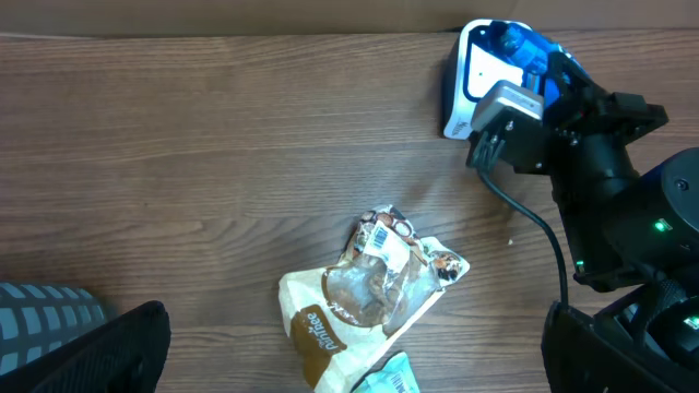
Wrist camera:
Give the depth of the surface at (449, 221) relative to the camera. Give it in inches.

~17.4 inches

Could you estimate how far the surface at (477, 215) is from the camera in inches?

~17.5 inches

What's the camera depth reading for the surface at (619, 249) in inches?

~9.1 inches

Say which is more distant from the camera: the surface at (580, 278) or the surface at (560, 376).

The surface at (580, 278)

